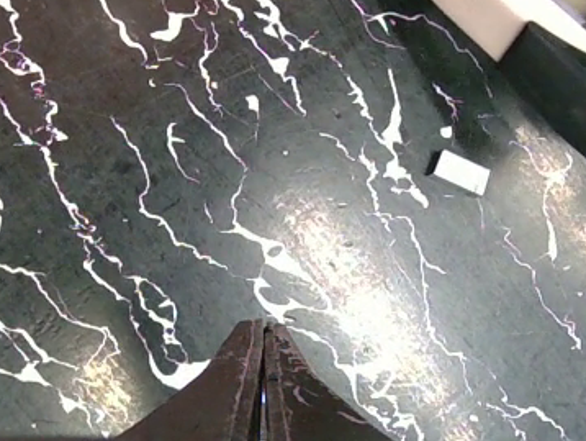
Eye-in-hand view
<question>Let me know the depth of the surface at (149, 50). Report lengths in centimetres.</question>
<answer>The surface at (149, 50) sits 27.8 cm from the camera.</answer>
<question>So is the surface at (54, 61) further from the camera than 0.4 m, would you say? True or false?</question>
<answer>false</answer>
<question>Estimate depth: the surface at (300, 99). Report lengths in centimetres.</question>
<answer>The surface at (300, 99) appears at a camera distance of 28.9 cm.</answer>
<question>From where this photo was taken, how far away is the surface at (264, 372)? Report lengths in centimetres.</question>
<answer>The camera is separated from the surface at (264, 372) by 11.1 cm.</answer>
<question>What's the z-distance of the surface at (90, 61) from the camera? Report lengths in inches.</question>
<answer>The surface at (90, 61) appears at a camera distance of 10.8 in.</answer>
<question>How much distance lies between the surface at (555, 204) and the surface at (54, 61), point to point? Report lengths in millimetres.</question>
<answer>The estimated distance from the surface at (54, 61) to the surface at (555, 204) is 237 mm.</answer>
